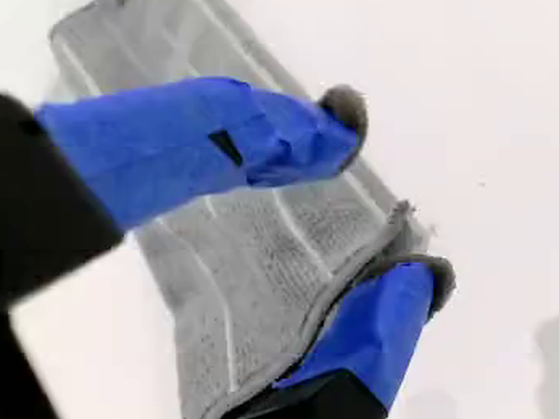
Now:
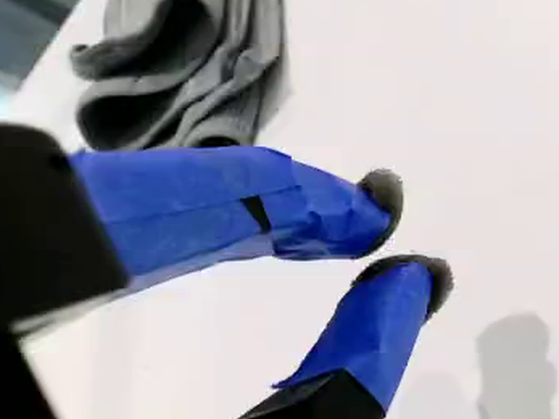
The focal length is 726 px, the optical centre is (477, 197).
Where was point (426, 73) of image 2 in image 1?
[485, 16]
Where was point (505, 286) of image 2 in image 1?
out of view
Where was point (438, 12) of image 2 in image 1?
out of view
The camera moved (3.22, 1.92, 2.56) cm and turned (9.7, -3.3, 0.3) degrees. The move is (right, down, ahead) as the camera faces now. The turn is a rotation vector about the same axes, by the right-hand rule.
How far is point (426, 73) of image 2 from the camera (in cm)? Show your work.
In image 1: (485, 16)
Lens distortion: small
With the camera's turn undone = (485, 16) rotated by (-9.7, 3.3, -0.3) degrees = (526, 142)
Shift in x = 526 - 426 = 100 px
Pixels from centre = 526 - 477 = 49 px
Depth = (focal length * move right - pixels from centre * move ahead) / shift = (726 * 3.22 - 49 * 2.56) / 100 = (2337.72 - 125.44) / 100 = 2212.28 / 100 = 22.1 cm
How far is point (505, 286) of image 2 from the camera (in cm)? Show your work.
In image 1: out of view, so can't triangulate
Estimated depth ≈ 16.8 cm
